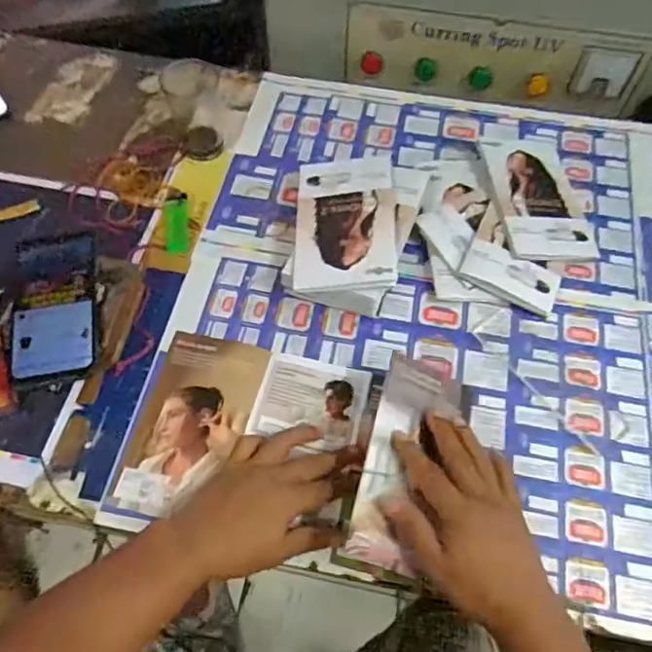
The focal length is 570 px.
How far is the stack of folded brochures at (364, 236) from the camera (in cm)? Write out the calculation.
Edge pixels: (378, 155), (331, 307)
True size across the view ~ 16.9 cm
Size in the image = sqrt((378 - 331)**2 + (307 - 155)**2) = 159 px
Distance = focal length * true size / size in the image = 570 * 16.9 / 159 = 60.6 cm
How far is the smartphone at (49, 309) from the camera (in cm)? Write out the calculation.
Edge pixels: (59, 235), (58, 380)
True size across the view ~ 13.5 cm
Size in the image = sqrt((59 - 58)**2 + (380 - 235)**2) = 145 px
Distance = focal length * true size / size in the image = 570 * 13.5 / 145 = 53.1 cm
